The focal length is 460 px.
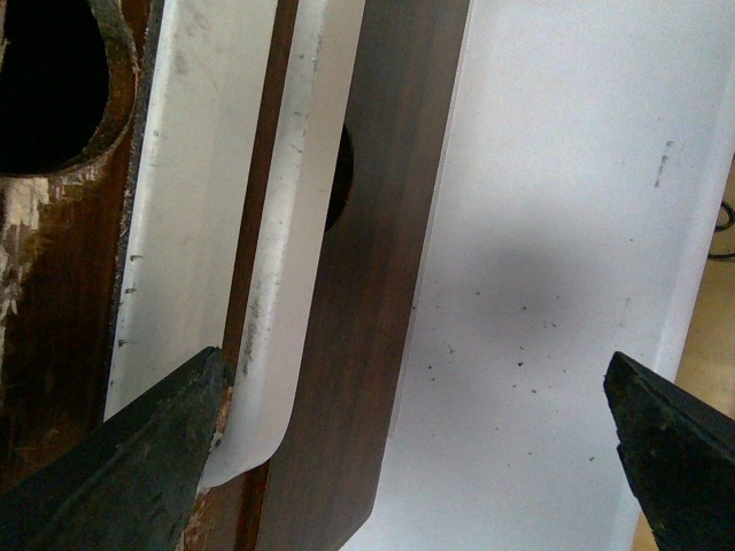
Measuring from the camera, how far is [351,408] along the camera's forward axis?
0.197 m

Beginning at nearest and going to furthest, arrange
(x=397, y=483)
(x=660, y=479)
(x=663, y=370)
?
(x=660, y=479)
(x=663, y=370)
(x=397, y=483)

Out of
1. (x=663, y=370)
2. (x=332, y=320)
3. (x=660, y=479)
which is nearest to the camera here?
(x=660, y=479)

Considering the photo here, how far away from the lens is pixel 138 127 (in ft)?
0.293

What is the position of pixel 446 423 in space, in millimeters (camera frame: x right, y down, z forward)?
(41, 73, 236)

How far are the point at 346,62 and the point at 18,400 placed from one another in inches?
3.41

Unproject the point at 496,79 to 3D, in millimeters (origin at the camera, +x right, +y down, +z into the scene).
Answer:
(64, -101, 227)

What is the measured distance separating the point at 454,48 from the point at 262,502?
210 millimetres

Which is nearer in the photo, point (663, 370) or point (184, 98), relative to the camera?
point (184, 98)

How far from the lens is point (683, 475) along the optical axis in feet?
0.253

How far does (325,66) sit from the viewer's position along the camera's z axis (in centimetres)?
8.3

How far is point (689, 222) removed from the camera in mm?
191

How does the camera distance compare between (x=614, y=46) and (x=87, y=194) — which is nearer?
(x=87, y=194)

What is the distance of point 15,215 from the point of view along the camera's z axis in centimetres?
7.7

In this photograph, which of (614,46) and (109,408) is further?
(614,46)

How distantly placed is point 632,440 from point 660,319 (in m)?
0.130

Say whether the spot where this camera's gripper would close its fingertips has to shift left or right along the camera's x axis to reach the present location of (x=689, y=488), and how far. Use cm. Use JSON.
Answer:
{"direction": "right", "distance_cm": 4.4}

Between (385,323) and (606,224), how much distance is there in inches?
4.31

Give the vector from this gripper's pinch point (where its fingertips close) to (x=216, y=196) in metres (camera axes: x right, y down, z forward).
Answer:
(-0.044, -0.038, 0.001)

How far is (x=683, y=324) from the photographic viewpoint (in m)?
0.195

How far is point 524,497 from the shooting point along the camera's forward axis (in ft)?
0.718

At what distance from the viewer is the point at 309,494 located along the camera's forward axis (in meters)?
0.177

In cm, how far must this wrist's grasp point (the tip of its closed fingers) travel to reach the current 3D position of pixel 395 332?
12.5

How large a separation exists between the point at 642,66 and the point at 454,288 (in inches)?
5.10

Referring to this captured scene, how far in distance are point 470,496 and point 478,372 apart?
6.3 cm

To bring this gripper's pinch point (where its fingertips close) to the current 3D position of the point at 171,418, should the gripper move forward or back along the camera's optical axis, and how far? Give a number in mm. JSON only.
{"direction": "back", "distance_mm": 24}

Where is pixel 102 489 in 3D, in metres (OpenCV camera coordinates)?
(-0.036, 0.029, 0.062)
